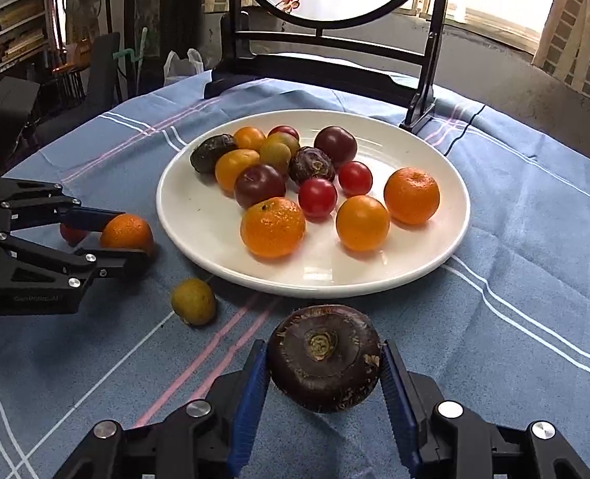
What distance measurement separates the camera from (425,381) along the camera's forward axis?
8.7 cm

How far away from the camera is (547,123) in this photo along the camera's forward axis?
754 millimetres

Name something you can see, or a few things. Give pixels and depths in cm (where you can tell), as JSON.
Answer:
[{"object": "plate", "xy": [444, 246], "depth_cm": 19.8}, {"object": "water chestnut", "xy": [325, 357]}]

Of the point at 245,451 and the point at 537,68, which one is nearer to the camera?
the point at 245,451

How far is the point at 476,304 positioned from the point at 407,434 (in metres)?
0.15

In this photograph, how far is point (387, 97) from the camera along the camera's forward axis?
0.41 meters

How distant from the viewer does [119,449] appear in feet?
0.19

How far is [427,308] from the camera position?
0.631ft

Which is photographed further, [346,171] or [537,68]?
[537,68]

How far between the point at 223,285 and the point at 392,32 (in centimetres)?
112.2

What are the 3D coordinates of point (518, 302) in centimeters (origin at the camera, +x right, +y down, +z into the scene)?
(16.8, 4.5, 19.8)

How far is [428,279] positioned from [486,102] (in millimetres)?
980

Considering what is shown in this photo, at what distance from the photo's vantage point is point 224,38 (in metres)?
0.48

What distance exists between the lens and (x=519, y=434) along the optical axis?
60 millimetres

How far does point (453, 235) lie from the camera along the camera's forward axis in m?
0.20

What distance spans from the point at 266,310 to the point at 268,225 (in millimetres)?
54

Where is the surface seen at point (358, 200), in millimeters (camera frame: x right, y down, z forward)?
(43, -27, 214)

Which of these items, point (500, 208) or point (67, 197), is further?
point (500, 208)
